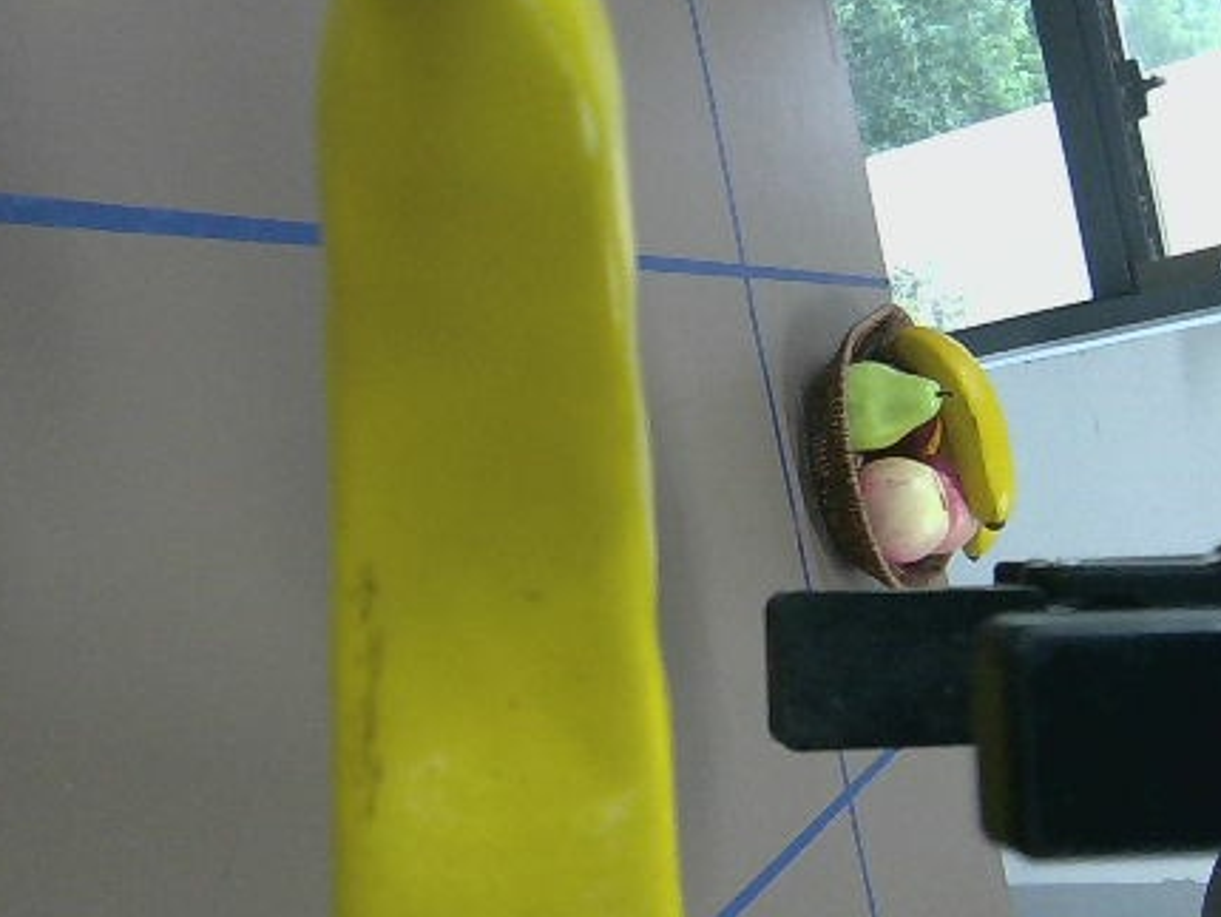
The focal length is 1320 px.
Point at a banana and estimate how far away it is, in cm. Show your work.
Location: (509, 901)
Edge pixels: (334, 517), (649, 506)
Apparent span = sqrt((649 - 334)**2 + (517 - 506)**2) = 315 px
Real span ~ 3.2 cm
Depth = focal length * real span / apparent span = 1320 * 3.2 / 315 = 13.4 cm
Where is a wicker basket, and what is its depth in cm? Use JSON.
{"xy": [830, 467], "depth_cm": 102.8}
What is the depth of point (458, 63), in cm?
12.7
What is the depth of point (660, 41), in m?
0.912
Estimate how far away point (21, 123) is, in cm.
44.0
